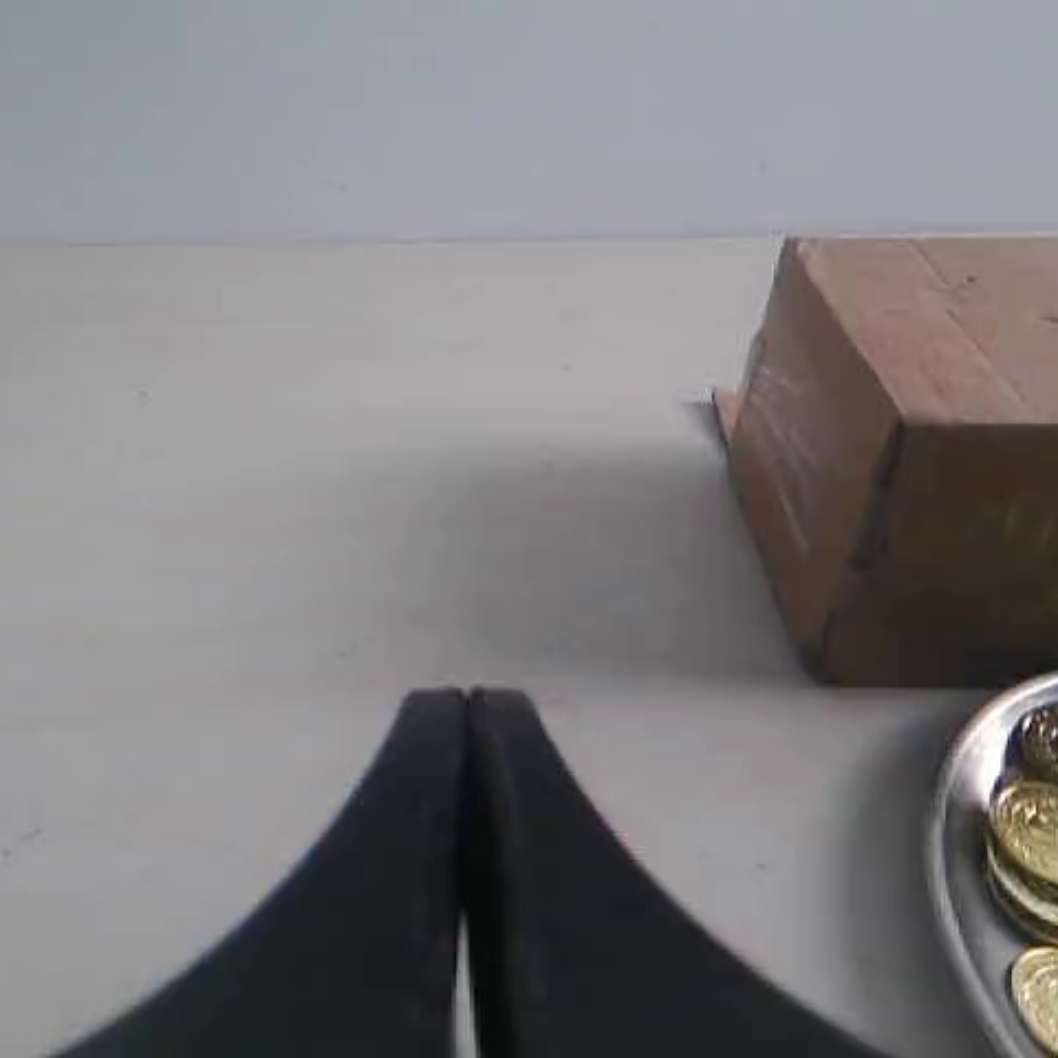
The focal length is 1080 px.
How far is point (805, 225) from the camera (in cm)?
67.9
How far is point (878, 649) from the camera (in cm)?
35.7
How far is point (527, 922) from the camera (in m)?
0.074
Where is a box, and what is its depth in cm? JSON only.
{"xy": [946, 424], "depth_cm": 30.8}
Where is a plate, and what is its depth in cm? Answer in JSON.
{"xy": [981, 942], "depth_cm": 29.1}
